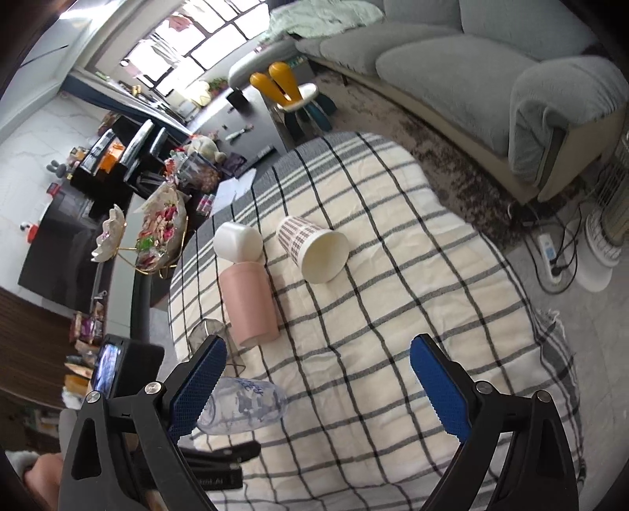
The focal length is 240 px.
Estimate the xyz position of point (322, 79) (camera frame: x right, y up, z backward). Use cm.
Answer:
(3.4, 159.3, -156.4)

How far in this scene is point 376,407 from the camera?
0.791 feet

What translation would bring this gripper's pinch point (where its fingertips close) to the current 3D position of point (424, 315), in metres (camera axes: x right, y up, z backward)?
(0.121, -0.014, -0.126)

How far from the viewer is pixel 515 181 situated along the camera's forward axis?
46.0 cm

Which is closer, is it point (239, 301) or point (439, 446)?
point (439, 446)

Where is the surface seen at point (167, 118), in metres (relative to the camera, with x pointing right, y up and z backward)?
(-1.976, 2.006, -2.253)

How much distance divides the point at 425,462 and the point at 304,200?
42.2 cm

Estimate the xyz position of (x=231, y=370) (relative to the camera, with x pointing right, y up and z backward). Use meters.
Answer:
(-0.140, -0.161, -0.352)

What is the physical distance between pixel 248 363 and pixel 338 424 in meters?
0.17

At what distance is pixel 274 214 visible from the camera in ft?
1.39

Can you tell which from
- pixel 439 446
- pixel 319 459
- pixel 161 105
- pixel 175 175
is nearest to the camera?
pixel 439 446

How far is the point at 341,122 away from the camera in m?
1.22

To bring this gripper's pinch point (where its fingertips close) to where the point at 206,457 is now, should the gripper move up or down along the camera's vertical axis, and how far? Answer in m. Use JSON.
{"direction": "down", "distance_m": 0.098}

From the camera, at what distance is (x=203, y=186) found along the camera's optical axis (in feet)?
2.45

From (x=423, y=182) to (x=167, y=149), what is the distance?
3117 mm

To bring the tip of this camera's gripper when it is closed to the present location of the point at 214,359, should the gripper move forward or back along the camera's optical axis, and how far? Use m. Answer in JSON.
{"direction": "back", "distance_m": 0.032}

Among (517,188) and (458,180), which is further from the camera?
(458,180)

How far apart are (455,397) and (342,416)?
23.0 centimetres

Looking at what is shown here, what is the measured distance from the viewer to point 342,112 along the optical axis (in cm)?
125.1

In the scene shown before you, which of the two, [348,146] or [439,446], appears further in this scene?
[348,146]

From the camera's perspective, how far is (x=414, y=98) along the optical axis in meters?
0.69

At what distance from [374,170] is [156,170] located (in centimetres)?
264.9

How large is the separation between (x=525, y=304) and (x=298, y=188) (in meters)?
0.40

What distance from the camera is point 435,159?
0.85 meters

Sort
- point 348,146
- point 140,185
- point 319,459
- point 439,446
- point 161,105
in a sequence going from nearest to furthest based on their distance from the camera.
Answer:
1. point 439,446
2. point 319,459
3. point 348,146
4. point 140,185
5. point 161,105

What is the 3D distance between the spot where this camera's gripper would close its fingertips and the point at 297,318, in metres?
0.21

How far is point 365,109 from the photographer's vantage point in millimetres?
1166
